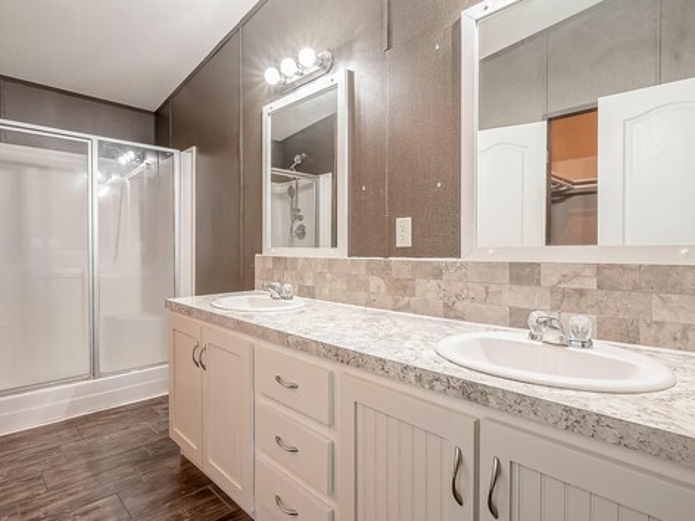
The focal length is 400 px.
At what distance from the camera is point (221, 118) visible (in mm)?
2652

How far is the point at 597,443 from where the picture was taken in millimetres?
664

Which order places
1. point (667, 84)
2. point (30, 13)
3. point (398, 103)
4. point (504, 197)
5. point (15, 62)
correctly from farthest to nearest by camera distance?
point (15, 62) → point (30, 13) → point (398, 103) → point (504, 197) → point (667, 84)

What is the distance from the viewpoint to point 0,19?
221 cm

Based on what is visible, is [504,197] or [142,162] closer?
[504,197]

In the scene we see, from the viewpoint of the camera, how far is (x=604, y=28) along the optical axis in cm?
108

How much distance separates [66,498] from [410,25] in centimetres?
236

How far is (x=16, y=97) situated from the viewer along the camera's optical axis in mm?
2955

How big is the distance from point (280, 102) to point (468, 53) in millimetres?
1087

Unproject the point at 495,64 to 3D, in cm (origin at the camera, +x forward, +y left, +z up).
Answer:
(129, -48, 64)

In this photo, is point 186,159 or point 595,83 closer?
point 595,83

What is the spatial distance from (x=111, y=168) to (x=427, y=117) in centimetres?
247

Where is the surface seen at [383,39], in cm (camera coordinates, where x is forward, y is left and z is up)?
(160, -14, 91)

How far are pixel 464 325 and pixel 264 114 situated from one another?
1609 millimetres

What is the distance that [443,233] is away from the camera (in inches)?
56.6

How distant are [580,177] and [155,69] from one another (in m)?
3.04

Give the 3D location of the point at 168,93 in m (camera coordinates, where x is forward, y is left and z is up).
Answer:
(3.33, 1.57, 1.46)

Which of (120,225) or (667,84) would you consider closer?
(667,84)

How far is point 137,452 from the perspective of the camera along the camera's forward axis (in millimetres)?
2027

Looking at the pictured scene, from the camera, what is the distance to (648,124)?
1.02m

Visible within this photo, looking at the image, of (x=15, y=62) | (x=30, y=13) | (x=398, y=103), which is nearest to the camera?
(x=398, y=103)

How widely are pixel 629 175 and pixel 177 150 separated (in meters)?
3.02

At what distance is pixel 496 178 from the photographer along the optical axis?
1.29 m
